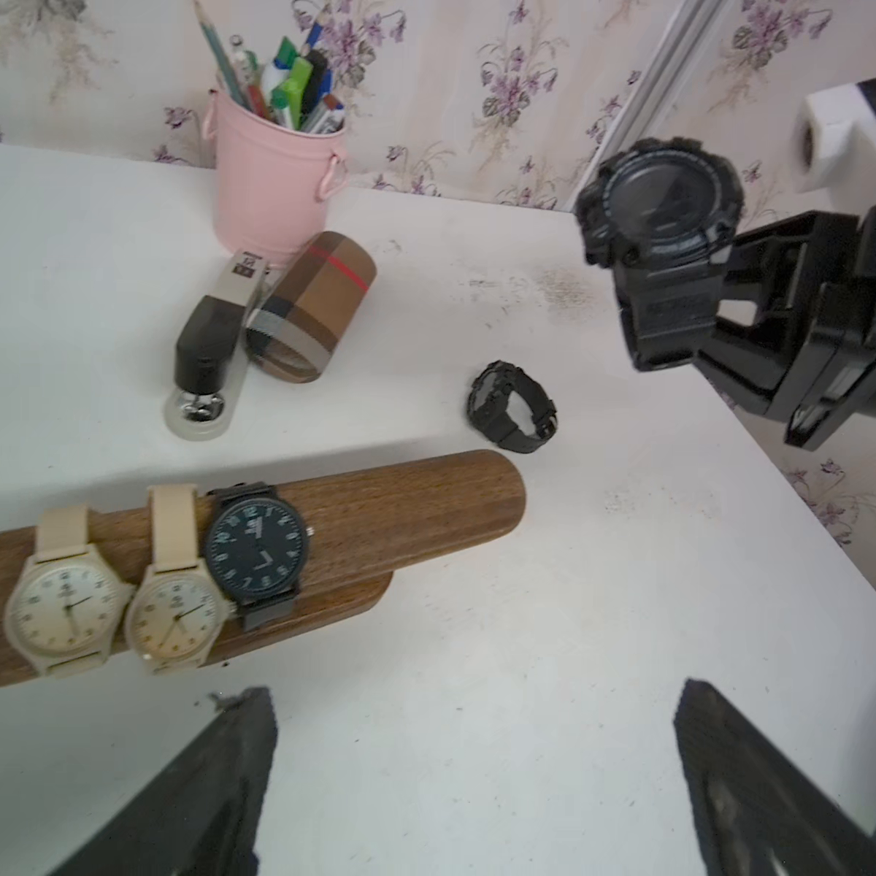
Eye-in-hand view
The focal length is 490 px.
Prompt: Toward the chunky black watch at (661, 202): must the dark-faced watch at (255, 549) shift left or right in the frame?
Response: right

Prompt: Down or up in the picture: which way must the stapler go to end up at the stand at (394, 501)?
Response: down

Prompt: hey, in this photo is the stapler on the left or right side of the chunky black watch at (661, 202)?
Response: left

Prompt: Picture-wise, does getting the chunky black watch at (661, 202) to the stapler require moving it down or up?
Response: down

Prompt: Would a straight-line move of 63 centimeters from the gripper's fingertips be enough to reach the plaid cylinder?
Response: yep

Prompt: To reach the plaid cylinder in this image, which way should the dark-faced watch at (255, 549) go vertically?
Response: up

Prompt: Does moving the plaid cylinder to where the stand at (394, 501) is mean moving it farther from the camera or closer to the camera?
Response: closer

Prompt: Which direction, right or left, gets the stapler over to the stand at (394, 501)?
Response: right

